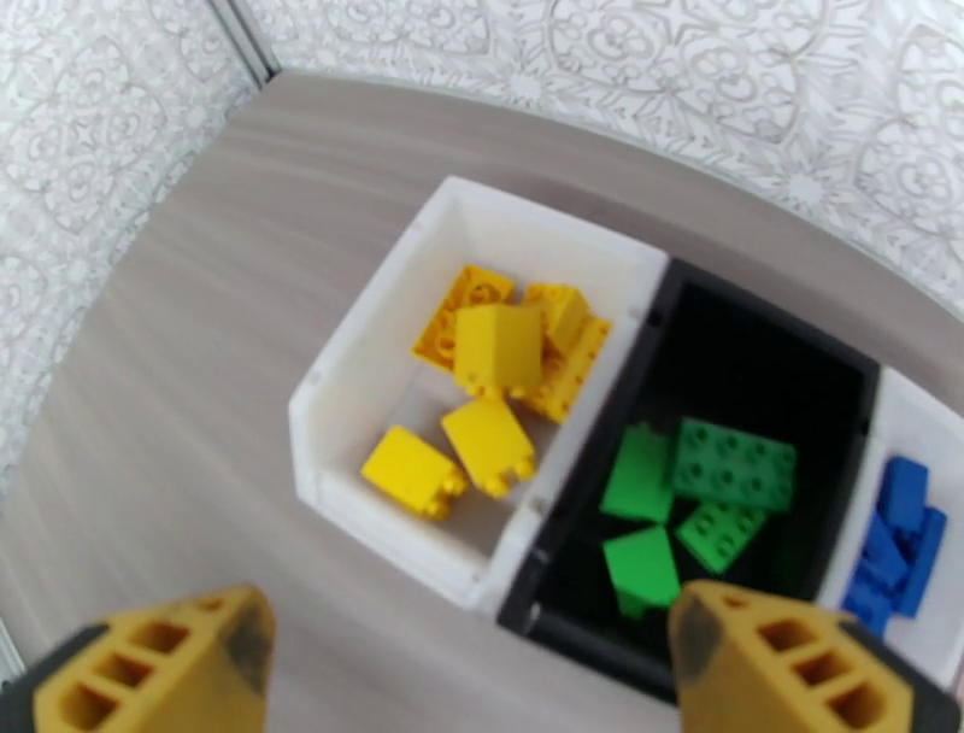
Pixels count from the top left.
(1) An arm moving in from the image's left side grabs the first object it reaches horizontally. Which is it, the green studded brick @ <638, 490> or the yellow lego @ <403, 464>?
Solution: The yellow lego.
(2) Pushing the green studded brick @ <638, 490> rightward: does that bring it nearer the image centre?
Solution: No.
